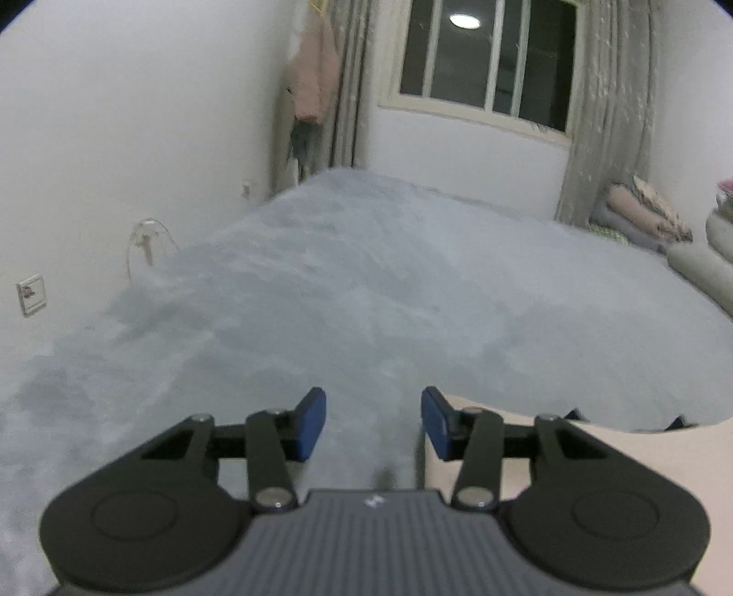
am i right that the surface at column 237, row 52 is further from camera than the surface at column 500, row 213 Yep
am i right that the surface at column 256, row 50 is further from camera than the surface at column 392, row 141 Nope
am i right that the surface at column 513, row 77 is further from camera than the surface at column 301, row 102 Yep
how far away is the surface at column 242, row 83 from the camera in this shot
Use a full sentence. The camera is separated from the surface at column 242, row 83 by 1.39 m.
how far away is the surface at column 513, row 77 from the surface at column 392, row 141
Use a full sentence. Going straight from the surface at column 392, row 141 to the surface at column 513, row 77 covers 1.07 m.
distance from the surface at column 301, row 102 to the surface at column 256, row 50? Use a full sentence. As the crow flies, the surface at column 301, row 102 to the surface at column 256, row 50 is 0.44 m.
